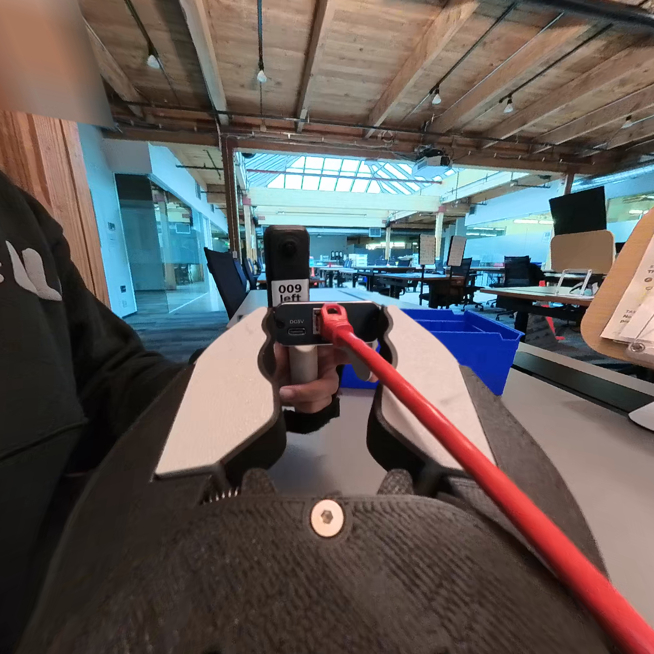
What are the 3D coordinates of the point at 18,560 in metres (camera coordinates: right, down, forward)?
(-0.182, 0.138, 0.162)

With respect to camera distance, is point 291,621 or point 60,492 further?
point 60,492

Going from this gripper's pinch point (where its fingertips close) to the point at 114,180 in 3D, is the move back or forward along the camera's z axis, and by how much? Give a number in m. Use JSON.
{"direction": "forward", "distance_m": 4.376}

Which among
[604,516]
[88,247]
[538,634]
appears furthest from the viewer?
[88,247]

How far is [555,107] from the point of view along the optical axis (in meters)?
4.139

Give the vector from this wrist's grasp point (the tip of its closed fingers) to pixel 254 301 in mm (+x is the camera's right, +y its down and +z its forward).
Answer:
(-344, -110, 1152)

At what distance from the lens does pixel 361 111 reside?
15.399ft

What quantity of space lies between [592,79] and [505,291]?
4.123m

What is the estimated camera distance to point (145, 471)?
2.39 inches

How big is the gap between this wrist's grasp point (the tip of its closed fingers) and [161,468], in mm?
99

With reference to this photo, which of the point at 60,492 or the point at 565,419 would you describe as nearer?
the point at 60,492

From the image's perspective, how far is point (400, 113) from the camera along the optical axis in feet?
15.416

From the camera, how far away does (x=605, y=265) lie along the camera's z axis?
150.7 centimetres

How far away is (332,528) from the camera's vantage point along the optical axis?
2.05 inches

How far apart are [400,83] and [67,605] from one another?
5.087m

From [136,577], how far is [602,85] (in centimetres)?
597.0

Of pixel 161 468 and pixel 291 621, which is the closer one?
pixel 291 621

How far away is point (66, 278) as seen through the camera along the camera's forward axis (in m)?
0.310

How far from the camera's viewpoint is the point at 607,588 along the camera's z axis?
43 mm

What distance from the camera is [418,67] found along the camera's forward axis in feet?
10.808

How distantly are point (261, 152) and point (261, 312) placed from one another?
5794 millimetres

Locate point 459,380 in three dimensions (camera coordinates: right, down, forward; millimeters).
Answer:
(41, 17, 85)

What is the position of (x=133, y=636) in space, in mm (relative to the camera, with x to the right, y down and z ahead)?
(-27, 43, 38)

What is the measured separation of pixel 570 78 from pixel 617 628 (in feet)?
20.334

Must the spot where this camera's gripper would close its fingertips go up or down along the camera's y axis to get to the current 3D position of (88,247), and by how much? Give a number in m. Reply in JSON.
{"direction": "up", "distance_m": 0.195}

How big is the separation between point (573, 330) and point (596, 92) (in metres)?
3.702

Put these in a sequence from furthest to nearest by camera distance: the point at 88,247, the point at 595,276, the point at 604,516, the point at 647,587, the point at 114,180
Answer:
the point at 114,180 > the point at 595,276 > the point at 88,247 > the point at 604,516 > the point at 647,587
